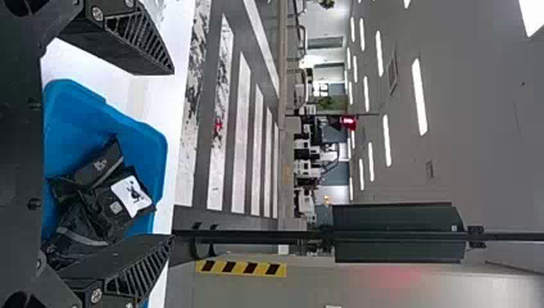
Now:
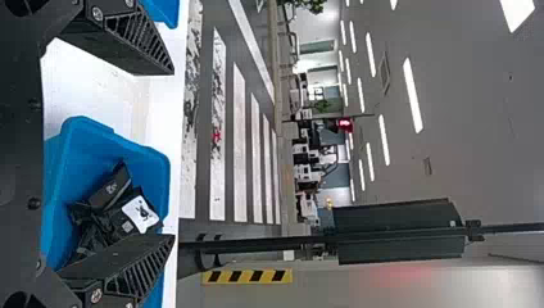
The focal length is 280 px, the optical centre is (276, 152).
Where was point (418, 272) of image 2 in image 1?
[414, 275]
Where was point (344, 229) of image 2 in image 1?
[343, 226]
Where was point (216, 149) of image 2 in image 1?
[217, 138]
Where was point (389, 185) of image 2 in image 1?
[389, 186]
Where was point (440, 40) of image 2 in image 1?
[452, 42]
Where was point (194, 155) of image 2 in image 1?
[194, 143]
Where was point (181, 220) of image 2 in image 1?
[177, 207]
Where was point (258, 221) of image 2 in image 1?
[255, 213]
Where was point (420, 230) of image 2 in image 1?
[420, 233]
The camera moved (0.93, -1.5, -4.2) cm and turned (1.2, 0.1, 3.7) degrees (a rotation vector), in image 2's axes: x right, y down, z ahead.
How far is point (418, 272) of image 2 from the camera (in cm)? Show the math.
In image 1: (414, 275)
Lens distortion: small
Corrected for the turn = (414, 275) rotated by (-1.2, -0.1, -3.7) degrees = (423, 273)
Shift in x = 423 − 418 = 5 px, too small to triangulate
Depth by eye ≈ 215.1 cm
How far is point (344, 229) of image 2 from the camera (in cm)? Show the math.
In image 1: (343, 226)
Lens distortion: small
Corrected for the turn = (343, 226) rotated by (-1.2, -0.1, -3.7) degrees = (348, 228)
Shift in x = 348 − 344 = 4 px, too small to triangulate
Depth by eye ≈ 166.6 cm
